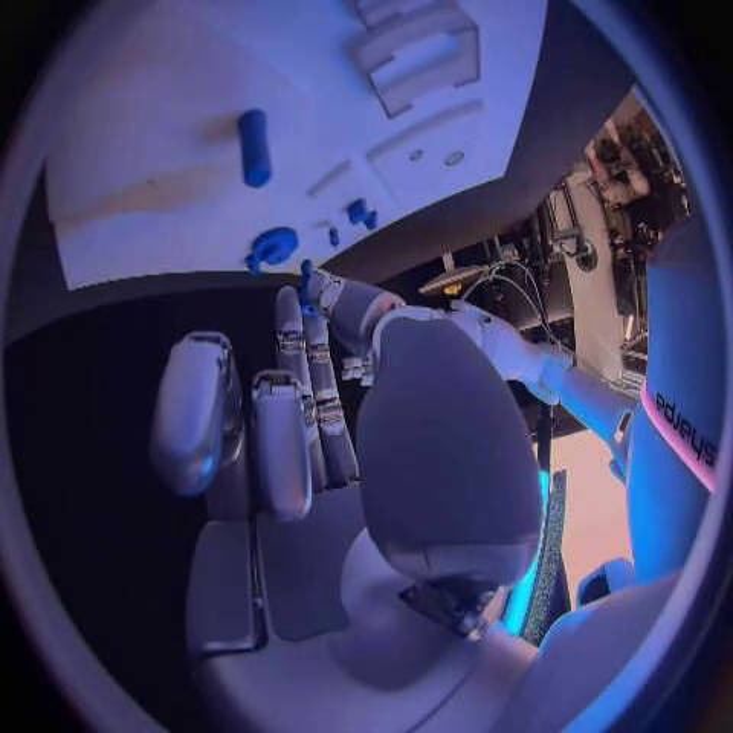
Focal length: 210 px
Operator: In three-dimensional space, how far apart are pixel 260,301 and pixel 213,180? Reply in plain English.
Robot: Measured in 3D, the distance from pixel 260,301 to pixel 213,180 is 30.1 centimetres.
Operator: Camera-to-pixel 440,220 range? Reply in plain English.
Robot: The estimated depth of pixel 440,220 from the camera is 34.8 centimetres.
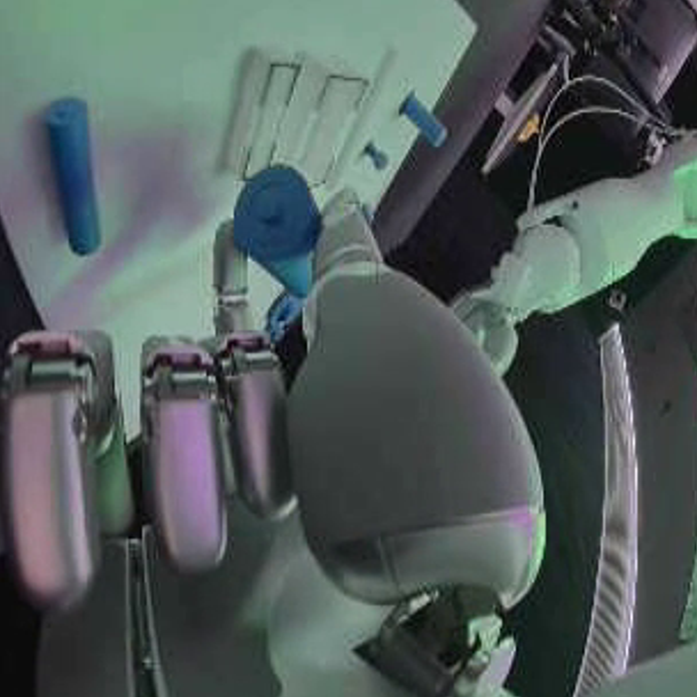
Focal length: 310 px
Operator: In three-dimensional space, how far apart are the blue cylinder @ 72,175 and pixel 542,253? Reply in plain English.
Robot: Measured in 3D, the distance from the blue cylinder @ 72,175 to pixel 542,253 is 43.0 centimetres.
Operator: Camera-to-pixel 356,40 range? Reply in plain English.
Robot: The estimated depth of pixel 356,40 from the camera is 14.6 centimetres.
